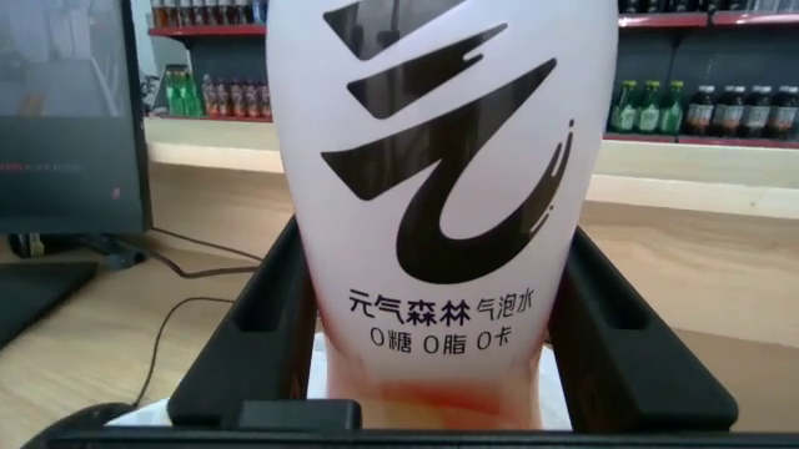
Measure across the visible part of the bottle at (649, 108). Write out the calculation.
Real span ~ 19.6 cm
Edges: (645, 132), (655, 81)
Apparent span = sqrt((655 - 645)**2 + (132 - 81)**2) = 52 px
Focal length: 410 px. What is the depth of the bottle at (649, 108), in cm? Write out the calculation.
Distance from the camera = focal length * real span / apparent span = 410 * 19.6 / 52 = 154.5 cm
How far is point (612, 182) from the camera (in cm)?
27.2
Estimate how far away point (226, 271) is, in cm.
51.0
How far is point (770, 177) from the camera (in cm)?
26.2
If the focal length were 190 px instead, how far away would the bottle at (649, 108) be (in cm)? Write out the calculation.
Distance from the camera = focal length * real span / apparent span = 190 * 19.6 / 52 = 71.6 cm
